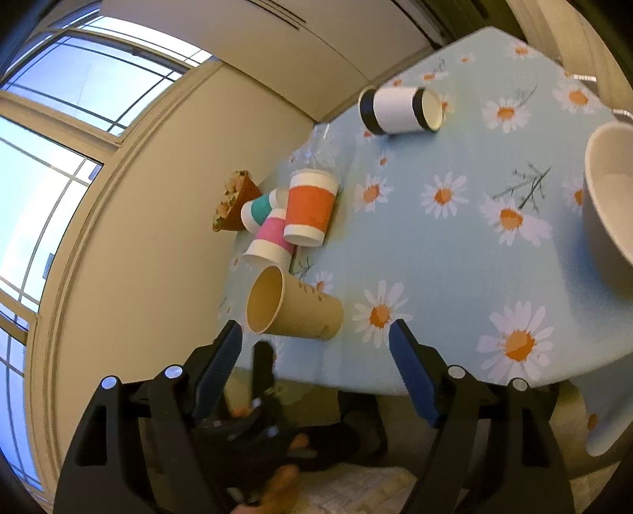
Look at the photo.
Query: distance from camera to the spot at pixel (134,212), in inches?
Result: 27.2 inches or so.
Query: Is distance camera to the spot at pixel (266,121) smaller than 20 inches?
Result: No
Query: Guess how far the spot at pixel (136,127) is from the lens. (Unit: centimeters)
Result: I'd estimate 71.2 centimeters.
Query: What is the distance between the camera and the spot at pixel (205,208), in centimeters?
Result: I'd say 90.3 centimeters.
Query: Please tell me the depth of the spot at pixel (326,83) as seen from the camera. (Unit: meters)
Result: The camera is 1.272 meters from the spot at pixel (326,83).
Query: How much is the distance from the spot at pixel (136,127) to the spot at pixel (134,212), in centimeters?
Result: Roughly 41.2 centimeters in a straight line.
